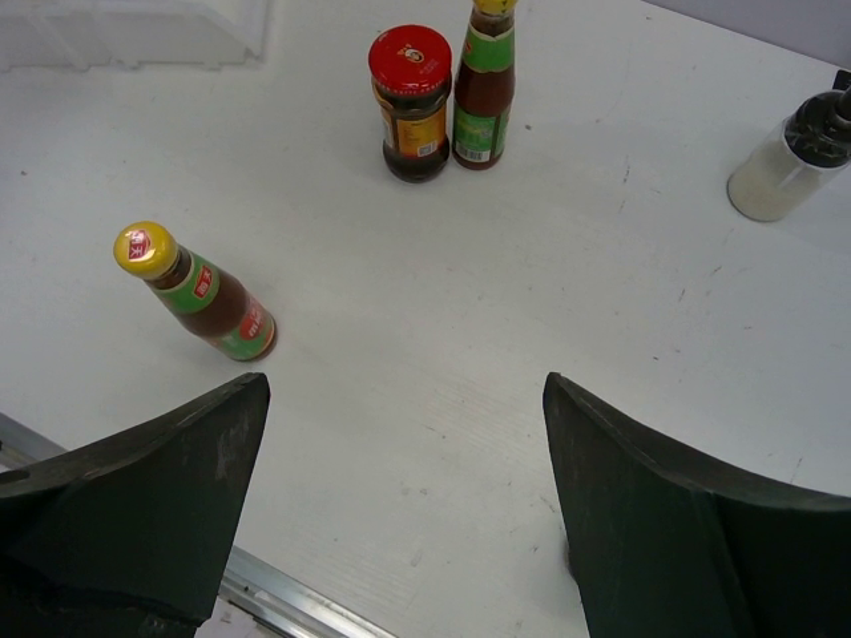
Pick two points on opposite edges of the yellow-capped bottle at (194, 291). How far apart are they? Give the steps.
Real size ≈ 4.3 cm
Edges: (177, 317), (214, 265)
Size in pixels = √((214 - 177)² + (317 - 265)²) = 64 px
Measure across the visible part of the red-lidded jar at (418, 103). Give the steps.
Real size ≈ 5.5 cm
Edges: (379, 103), (446, 103)
Size in pixels = 446 - 379 = 67 px
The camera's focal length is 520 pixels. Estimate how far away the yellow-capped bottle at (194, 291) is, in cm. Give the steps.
Depth = focal length × real size / size in pixels = 520 × 4.3 / 64 = 34.9 cm
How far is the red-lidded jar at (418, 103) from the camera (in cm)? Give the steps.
Depth = focal length × real size / size in pixels = 520 × 5.5 / 67 = 42.7 cm
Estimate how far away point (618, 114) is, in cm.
54.5
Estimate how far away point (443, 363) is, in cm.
46.7
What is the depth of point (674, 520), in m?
0.073
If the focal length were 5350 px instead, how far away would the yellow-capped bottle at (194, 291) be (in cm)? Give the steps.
Depth = focal length × real size / size in pixels = 5350 × 4.3 / 64 = 359.5 cm
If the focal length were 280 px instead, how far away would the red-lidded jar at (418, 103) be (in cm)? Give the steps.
Depth = focal length × real size / size in pixels = 280 × 5.5 / 67 = 23.0 cm
